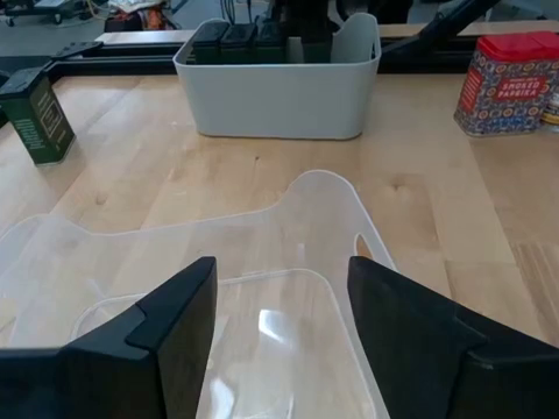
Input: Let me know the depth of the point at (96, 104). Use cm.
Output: approximately 47.2 centimeters
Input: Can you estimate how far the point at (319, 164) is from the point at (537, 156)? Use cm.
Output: approximately 19.4 centimeters
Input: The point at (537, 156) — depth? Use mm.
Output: approximately 359 millimeters
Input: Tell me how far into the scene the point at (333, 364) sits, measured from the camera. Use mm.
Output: approximately 222 millimeters
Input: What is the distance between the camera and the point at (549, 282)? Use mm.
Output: approximately 261 millimeters
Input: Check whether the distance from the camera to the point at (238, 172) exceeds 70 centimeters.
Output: no
